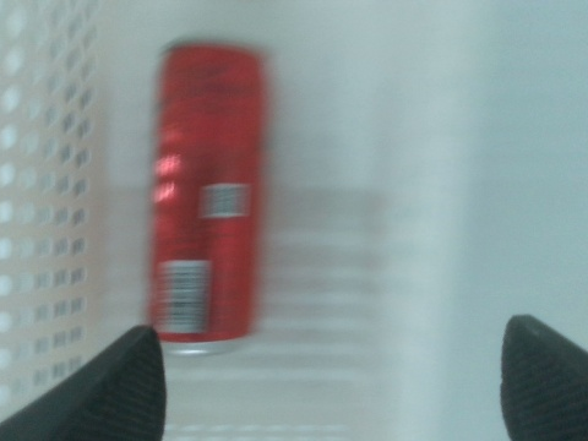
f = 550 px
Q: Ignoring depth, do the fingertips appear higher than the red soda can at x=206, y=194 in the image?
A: No.
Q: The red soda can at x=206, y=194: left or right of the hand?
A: Easy: left.
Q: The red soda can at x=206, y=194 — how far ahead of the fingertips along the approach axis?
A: About 5.4 in along the axis.
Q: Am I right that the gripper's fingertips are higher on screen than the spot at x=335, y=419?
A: Yes.
